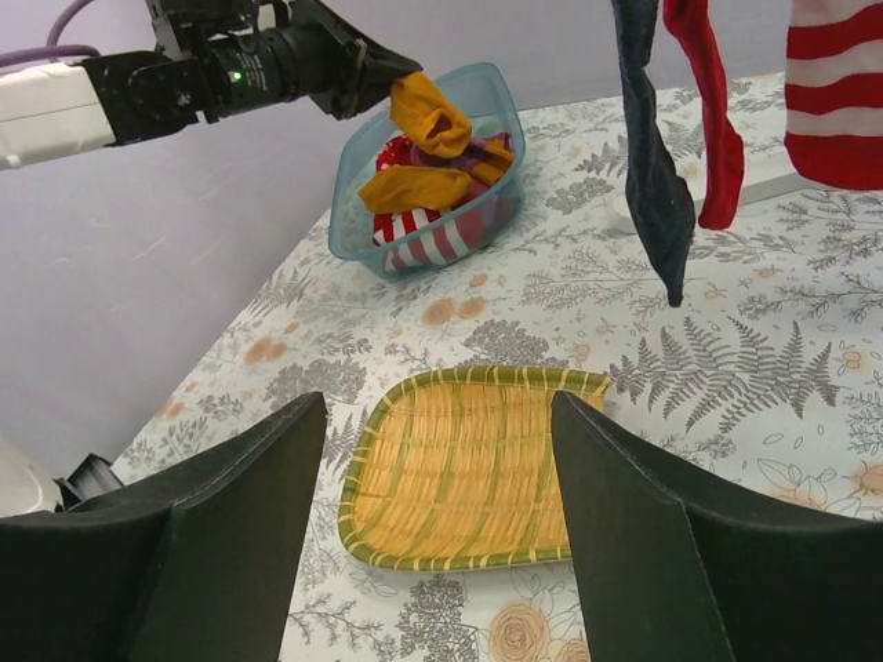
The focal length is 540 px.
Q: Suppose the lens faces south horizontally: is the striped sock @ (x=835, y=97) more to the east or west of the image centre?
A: west
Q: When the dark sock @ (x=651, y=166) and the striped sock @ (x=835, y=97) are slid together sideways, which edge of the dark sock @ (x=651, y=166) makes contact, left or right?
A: right
